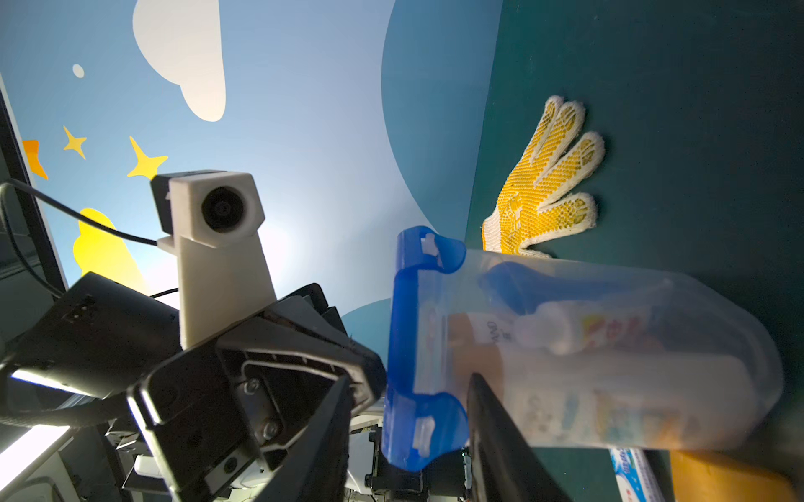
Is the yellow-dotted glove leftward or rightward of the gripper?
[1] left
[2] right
[2] right

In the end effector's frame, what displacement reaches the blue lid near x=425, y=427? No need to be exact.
Right: 1 centimetre, then down: 0 centimetres, then back: 1 centimetre.

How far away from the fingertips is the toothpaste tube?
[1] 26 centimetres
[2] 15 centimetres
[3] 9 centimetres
[2] 15 centimetres

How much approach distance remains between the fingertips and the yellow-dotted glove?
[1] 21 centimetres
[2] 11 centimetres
[1] 21 centimetres

